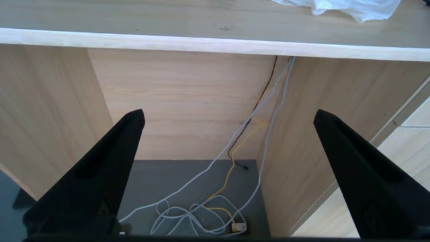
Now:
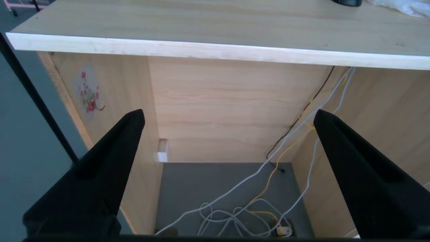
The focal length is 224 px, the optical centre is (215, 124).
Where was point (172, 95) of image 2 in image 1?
[120, 91]
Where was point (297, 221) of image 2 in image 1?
[255, 218]
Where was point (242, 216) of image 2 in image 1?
[199, 213]
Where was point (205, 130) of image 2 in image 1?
[161, 126]
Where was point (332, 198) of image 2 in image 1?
[282, 195]
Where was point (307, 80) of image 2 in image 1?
[252, 75]
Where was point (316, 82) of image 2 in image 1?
[262, 77]
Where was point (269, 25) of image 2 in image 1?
[86, 11]
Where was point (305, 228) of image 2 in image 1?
[261, 226]
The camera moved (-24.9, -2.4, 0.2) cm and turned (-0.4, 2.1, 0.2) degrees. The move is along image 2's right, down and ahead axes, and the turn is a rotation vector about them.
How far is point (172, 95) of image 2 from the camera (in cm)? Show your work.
Same point in image 1: (120, 91)
Lens distortion: small
With the camera's turn undone = (120, 91) rotated by (0.4, -2.1, -0.2) degrees = (110, 89)
Disparity in x = 110 − 172 = -62 px
Pixels from centre = 110 − 215 = -105 px
Depth = (focal length × move right − pixels from centre × move ahead) / disparity = (224 × (-24.9) − (-105) × 0.2) / (-62) = (-5577.6 − (-21)) / (-62) = -5556.6 / (-62) = 89.6 cm
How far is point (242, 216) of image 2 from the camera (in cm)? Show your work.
Same point in image 1: (199, 213)
Lens distortion: small
With the camera's turn undone = (199, 213) rotated by (0.4, -2.1, -0.2) degrees = (191, 212)
Disparity in x = 191 − 242 = -51 px
Pixels from centre = 191 − 215 = -24 px
Depth = (focal length × move right − pixels from centre × move ahead) / disparity = (224 × (-24.9) − (-24) × 0.2) / (-51) = (-5577.6 − (-4.8)) / (-51) = -5572.8 / (-51) = 109.3 cm
